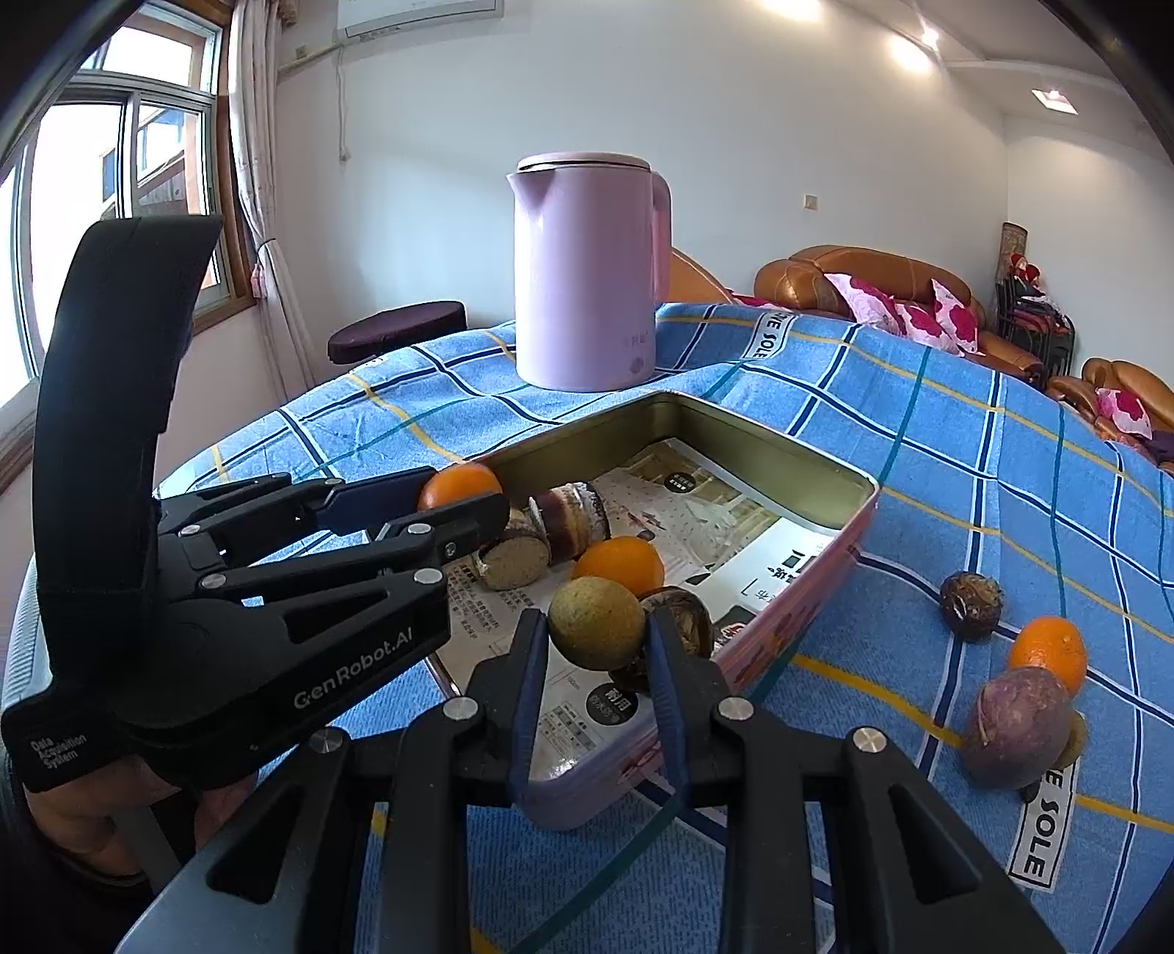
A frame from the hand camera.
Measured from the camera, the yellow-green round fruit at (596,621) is 11.1 cm away.
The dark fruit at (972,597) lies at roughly 15.1 cm from the camera.
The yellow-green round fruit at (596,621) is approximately 2.5 cm in width.
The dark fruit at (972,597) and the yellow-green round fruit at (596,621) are 18.1 cm apart.
